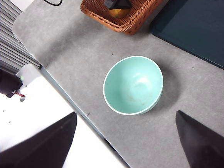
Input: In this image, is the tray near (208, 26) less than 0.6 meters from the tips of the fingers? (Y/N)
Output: Y
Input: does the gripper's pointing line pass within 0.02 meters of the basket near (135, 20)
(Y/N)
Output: N
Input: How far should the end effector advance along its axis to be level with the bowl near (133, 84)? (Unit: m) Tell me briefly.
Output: 0.24 meters more.
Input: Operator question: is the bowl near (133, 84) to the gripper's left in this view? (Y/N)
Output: N
